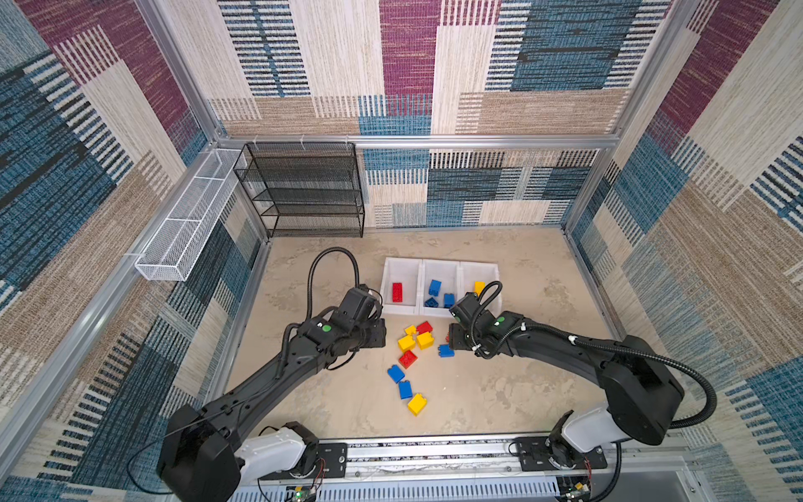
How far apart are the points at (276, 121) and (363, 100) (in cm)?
26.2
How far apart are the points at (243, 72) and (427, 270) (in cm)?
74.6
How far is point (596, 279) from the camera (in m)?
1.107
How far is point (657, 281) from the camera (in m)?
0.834
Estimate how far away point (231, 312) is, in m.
1.032
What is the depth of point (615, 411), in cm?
46.9
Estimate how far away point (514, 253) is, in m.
1.149
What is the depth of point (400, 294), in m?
1.017
